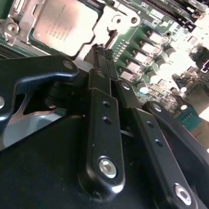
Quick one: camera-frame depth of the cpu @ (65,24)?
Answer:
Close to 0.170 m.
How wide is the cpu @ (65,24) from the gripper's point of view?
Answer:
Around 0.045 m, I'd say.
